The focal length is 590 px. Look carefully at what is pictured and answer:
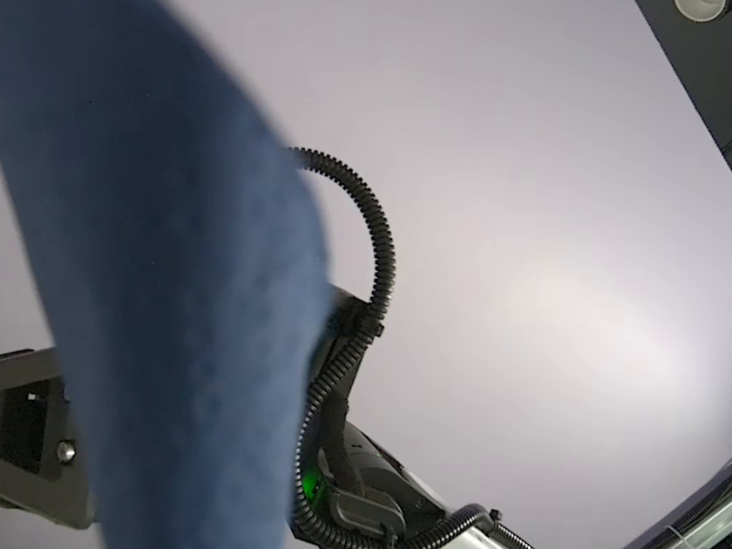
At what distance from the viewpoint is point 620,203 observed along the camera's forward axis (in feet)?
2.595

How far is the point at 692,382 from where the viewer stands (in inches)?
32.48

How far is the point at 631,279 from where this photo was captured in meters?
0.798

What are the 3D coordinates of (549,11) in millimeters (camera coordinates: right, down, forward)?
(192, -275, 760)

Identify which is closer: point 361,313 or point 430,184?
point 361,313

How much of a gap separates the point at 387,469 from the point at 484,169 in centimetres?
49.0

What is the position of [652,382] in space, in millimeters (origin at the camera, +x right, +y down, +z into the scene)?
(325, 124, 810)

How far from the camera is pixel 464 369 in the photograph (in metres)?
0.746

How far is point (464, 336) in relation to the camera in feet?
2.441

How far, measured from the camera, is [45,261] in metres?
0.070

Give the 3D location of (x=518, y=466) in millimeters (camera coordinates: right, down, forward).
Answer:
(172, 219, 769)

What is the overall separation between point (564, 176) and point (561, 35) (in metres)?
0.148

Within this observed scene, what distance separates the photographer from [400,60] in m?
0.712

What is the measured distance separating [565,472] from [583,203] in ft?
0.986

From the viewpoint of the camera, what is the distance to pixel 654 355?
2.658 feet

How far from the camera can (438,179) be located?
729 mm

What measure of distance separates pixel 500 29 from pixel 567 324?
12.92 inches

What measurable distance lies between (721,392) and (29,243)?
0.899 m

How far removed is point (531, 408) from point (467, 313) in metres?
0.134

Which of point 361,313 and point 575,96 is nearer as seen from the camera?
point 361,313
